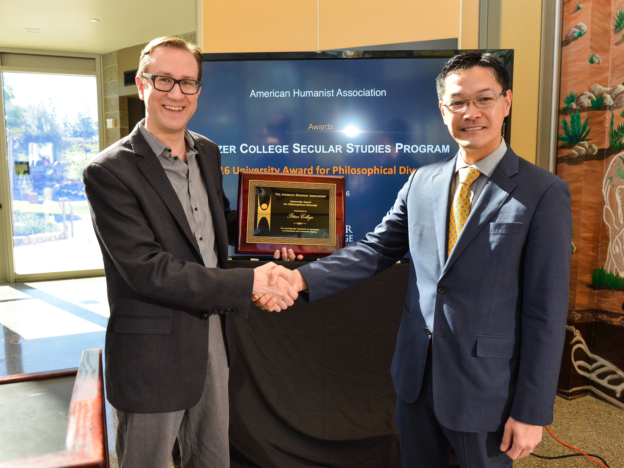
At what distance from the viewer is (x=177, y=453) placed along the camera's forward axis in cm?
230

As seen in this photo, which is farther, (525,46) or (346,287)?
(525,46)

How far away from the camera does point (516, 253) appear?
49.5 inches

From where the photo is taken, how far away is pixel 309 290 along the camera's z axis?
1.71 m

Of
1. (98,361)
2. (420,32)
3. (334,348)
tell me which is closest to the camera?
(98,361)

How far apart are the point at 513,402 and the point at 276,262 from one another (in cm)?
111

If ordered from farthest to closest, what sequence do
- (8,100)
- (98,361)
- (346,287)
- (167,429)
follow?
(8,100) > (346,287) > (167,429) > (98,361)

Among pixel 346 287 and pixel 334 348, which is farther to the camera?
pixel 334 348

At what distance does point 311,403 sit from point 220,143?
1430mm

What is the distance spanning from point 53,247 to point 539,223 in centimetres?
716

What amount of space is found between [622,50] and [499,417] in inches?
110

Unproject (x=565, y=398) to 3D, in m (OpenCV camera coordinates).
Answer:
(1.80, 1.17, 3.27)

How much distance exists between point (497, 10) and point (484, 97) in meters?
1.98

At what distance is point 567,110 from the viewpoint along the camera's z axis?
10.4 feet

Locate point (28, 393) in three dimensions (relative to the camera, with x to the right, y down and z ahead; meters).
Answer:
(-0.68, 0.38, 1.12)

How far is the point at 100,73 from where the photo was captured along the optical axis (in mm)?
6715

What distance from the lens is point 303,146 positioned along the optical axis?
2500 mm

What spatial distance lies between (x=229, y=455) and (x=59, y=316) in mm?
3776

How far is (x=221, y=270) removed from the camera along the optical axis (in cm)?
152

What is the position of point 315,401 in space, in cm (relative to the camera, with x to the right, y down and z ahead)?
(2, 83, 228)

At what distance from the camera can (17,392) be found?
3.70 feet

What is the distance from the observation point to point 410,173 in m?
2.50

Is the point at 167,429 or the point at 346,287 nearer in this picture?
the point at 167,429
